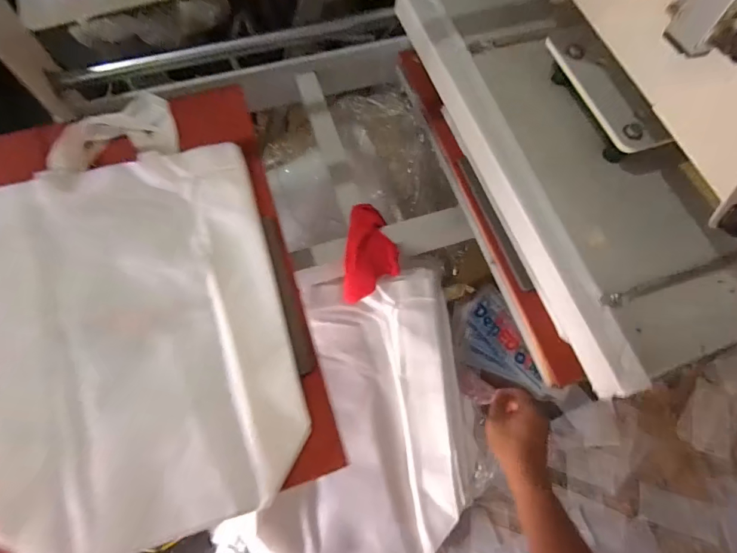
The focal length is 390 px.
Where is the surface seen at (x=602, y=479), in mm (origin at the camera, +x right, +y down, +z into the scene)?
(766, 663, 1276)

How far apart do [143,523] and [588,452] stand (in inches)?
53.35

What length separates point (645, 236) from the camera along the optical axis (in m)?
0.43

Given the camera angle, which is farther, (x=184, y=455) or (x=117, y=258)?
(x=117, y=258)

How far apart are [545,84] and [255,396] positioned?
0.55 m

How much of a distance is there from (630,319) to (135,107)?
750 millimetres

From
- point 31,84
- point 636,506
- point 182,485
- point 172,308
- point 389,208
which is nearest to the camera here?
point 182,485

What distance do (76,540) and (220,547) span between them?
43.2 centimetres

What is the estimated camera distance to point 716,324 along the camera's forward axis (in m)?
0.39

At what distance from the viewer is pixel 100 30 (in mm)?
1248

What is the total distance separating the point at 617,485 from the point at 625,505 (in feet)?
0.19

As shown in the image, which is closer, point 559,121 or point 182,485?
point 182,485

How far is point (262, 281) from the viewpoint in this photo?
502 mm

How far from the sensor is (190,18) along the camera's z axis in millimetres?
1283

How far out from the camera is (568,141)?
0.50m

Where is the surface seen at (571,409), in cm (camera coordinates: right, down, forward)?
(69.0, 45.4, 132.9)

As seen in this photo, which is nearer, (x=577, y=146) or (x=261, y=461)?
(x=261, y=461)

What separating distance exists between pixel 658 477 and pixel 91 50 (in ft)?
8.09

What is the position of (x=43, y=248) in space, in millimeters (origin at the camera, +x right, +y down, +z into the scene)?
(-423, -36, 507)

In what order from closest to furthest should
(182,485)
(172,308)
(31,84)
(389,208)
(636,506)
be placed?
(182,485), (172,308), (31,84), (389,208), (636,506)

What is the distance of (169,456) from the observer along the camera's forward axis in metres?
0.43

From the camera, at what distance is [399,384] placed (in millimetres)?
694

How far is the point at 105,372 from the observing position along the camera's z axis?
0.45 m
